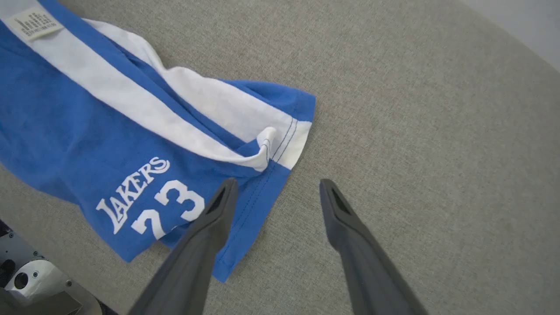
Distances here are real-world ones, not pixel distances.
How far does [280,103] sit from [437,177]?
15.3 centimetres

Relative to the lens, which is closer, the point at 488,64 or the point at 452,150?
the point at 452,150

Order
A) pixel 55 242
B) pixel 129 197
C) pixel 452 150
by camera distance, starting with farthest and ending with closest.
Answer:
pixel 452 150
pixel 55 242
pixel 129 197

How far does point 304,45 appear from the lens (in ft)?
0.653

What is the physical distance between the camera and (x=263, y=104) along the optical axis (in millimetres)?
162

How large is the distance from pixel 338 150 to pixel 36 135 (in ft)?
0.739

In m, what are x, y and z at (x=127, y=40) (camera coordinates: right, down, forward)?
(-0.119, -0.092, 0.165)

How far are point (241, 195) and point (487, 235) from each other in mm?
219

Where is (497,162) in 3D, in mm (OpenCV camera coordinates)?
(213, 6, 201)

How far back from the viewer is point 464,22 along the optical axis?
0.794 feet

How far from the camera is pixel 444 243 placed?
0.177 meters

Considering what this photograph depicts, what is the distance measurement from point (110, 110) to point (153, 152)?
4.5 centimetres

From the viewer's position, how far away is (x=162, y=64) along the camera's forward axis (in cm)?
16.4

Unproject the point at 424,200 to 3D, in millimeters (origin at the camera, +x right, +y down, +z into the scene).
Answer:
(125, 38, 182)

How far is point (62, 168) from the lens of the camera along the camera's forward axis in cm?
13.9

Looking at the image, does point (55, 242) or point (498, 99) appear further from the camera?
point (498, 99)

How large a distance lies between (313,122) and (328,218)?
11.0 centimetres

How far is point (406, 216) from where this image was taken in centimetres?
17.7

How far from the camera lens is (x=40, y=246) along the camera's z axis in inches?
6.48

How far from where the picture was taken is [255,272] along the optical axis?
0.165 m

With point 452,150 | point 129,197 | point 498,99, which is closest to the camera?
point 129,197

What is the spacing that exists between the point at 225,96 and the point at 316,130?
0.078 metres

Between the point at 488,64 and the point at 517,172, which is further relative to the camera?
the point at 488,64
